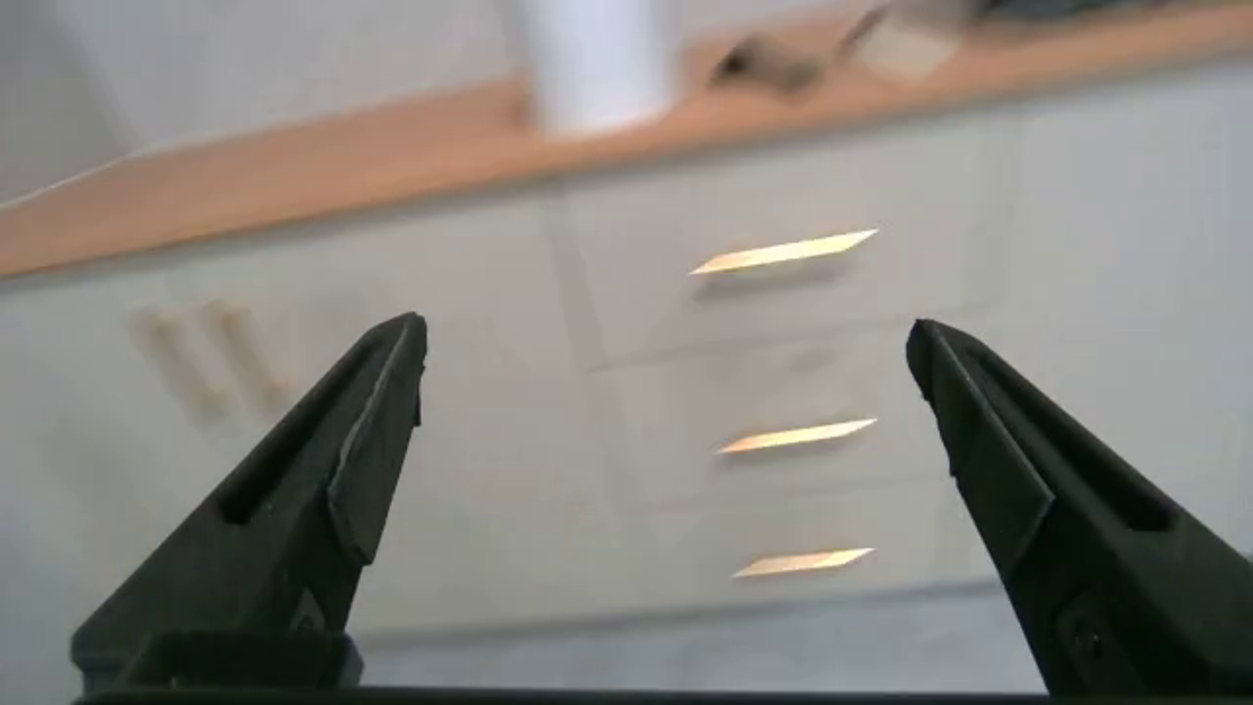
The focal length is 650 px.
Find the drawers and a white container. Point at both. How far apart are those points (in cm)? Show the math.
Drawers: pixel (786, 255), depth ≈ 63.8 cm
White container: pixel (586, 57), depth ≈ 55.8 cm
Gap across the image ≈ 25.1 cm
Depth gap = 63.8 - 55.8 = 8.0 cm
Distance = sqrt(gap across the image^2 + depth gap^2) = sqrt(25.1^2 + 8.0^2) = 26.3 cm
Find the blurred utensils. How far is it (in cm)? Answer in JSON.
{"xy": [778, 67], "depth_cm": 66.7}
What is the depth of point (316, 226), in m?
0.63
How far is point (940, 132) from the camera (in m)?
0.59
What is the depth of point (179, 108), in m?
1.14
